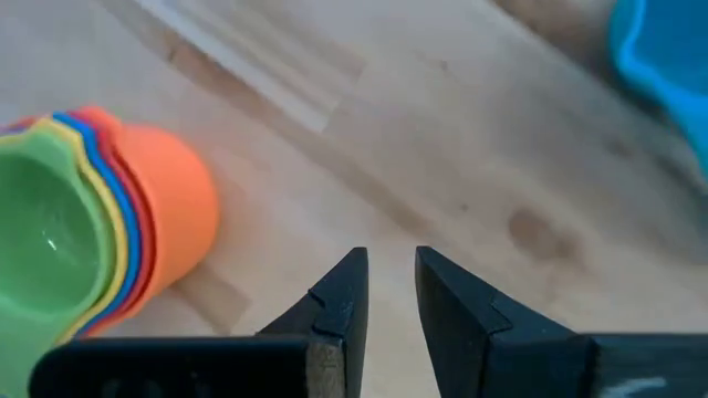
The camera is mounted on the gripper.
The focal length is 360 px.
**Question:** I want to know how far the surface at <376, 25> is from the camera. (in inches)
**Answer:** Depth: 6 in.

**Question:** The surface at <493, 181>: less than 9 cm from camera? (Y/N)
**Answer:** N

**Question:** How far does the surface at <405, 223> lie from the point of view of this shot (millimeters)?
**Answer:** The surface at <405, 223> sits about 171 mm away.

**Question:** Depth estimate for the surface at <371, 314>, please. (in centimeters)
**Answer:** Close to 18 cm.

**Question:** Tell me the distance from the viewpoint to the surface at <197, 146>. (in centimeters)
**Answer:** The camera is 18 cm from the surface at <197, 146>.

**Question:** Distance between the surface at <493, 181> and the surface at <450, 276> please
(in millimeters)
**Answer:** ~90 mm

